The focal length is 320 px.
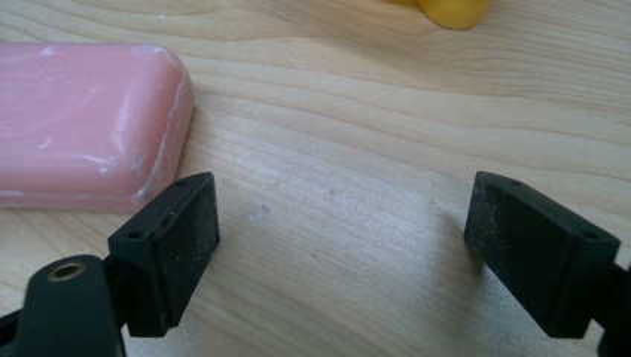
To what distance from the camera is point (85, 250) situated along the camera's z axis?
0.331ft

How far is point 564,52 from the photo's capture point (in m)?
0.139

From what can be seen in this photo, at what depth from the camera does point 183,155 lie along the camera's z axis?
0.383ft

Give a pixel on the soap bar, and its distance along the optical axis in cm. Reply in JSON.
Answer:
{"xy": [82, 124], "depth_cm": 9.0}

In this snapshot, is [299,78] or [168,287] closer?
[168,287]

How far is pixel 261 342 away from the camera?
3.47 inches

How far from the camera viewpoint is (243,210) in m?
0.106

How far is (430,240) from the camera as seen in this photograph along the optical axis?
3.98 inches

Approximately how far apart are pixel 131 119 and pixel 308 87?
6.6 centimetres

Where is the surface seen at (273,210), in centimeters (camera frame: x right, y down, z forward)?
(-1.4, 1.1, 10.6)

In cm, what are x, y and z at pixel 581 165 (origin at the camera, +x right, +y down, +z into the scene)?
(9.4, -0.4, 11.3)

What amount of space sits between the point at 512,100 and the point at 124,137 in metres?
0.137

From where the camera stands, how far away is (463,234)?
0.102m

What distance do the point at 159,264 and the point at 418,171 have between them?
8.5 cm

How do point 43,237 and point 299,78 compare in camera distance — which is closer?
point 43,237

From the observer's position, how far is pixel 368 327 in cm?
9.0

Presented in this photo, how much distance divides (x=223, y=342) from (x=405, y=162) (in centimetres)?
8.0
